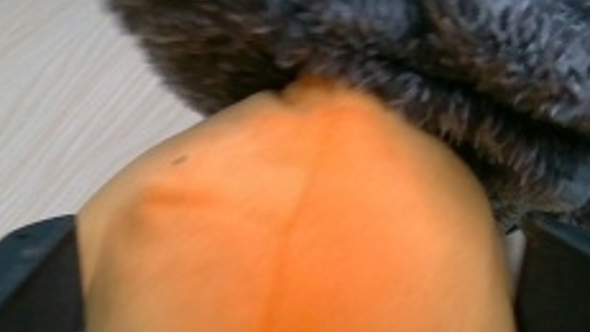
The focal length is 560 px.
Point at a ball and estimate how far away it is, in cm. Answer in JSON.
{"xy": [297, 312], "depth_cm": 8.0}
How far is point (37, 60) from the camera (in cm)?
38.7
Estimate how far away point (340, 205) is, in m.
0.089
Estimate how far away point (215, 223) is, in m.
0.087
